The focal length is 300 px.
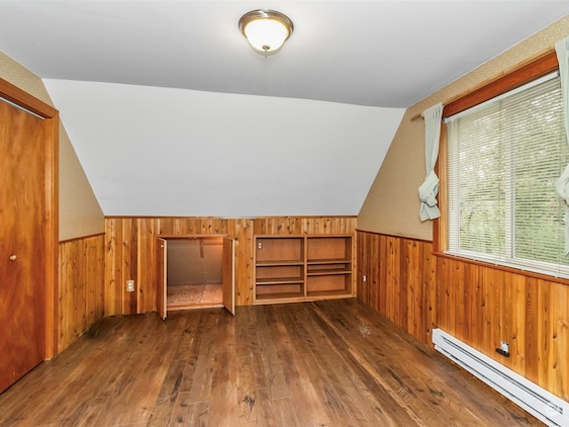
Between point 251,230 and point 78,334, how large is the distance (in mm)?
2245

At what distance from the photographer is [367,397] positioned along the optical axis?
2067 mm

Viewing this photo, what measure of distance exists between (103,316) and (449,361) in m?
3.85

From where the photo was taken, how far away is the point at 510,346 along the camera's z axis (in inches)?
81.2

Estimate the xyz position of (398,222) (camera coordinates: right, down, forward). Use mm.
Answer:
(1313, 99, 3419)

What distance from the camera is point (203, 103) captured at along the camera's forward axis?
2953 millimetres

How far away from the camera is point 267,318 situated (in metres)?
3.71

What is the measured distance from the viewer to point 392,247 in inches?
138

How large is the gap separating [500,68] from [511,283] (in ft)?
5.08

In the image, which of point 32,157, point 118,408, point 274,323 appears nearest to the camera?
point 118,408

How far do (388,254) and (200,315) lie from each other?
244 centimetres

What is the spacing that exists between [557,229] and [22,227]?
3747 mm

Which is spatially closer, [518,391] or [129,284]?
[518,391]

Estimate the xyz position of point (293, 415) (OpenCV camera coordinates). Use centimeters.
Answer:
(6, 127, 190)

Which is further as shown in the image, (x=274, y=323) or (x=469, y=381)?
(x=274, y=323)

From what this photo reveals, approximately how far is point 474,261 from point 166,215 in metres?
3.57

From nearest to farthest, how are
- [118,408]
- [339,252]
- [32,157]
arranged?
[118,408], [32,157], [339,252]

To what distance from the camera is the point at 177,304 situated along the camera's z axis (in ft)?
14.2

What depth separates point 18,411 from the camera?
2.02 metres

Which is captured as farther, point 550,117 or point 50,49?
point 50,49

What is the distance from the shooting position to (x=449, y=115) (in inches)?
103

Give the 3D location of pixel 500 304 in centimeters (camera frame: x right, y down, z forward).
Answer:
(158, 66, 215)
